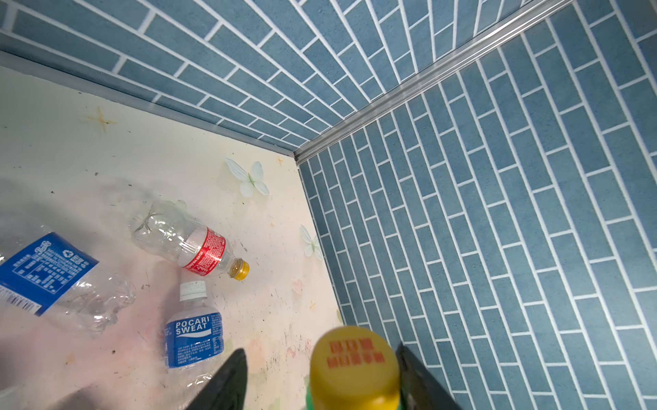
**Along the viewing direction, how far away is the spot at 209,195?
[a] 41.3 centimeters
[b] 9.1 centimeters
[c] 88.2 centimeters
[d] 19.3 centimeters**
a

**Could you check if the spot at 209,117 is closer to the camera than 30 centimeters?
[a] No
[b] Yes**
a

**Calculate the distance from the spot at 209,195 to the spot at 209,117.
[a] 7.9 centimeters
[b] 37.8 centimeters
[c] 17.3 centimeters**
c

